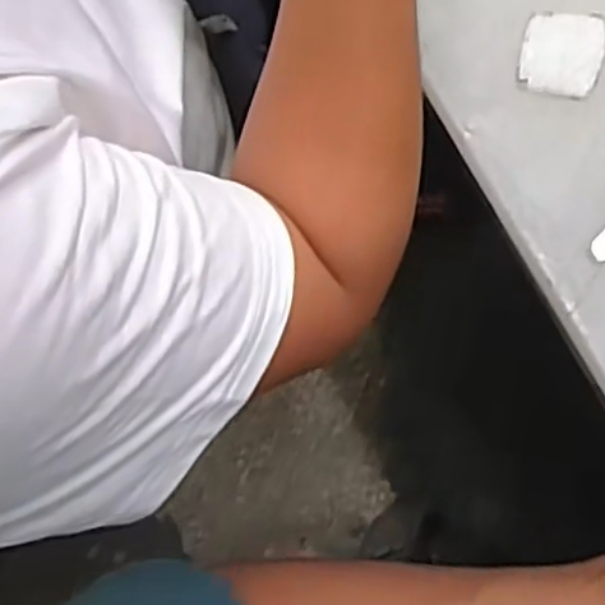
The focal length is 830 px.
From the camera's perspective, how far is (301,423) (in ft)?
4.04

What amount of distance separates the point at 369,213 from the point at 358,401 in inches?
33.85

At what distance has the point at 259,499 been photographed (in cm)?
124.0

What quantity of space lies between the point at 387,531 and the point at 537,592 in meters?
0.75

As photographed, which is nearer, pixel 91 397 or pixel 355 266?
pixel 91 397

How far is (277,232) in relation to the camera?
13.88 inches

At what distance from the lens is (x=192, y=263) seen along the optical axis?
30.6cm

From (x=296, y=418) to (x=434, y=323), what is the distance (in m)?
0.25

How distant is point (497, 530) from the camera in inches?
44.31

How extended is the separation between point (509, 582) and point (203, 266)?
10.72 inches

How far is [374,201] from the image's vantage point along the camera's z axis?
376mm

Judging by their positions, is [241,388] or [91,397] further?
[241,388]

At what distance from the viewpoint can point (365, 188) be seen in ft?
1.22

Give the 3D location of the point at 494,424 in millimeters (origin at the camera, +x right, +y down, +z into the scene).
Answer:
(259, 162, 1119)

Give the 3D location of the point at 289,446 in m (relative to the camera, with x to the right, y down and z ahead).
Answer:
(-0.014, 0.200, 1.237)

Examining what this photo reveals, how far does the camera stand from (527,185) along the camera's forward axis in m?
0.48

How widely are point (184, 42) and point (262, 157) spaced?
0.16m

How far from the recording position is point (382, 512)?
1199mm

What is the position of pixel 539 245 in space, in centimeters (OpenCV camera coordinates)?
(14.0, -3.3, 47.7)

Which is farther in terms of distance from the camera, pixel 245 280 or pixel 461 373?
pixel 461 373

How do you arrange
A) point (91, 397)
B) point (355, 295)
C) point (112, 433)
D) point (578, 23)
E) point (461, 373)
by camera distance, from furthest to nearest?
point (461, 373), point (578, 23), point (355, 295), point (112, 433), point (91, 397)

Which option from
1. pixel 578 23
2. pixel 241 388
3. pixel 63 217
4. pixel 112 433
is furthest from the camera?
pixel 578 23
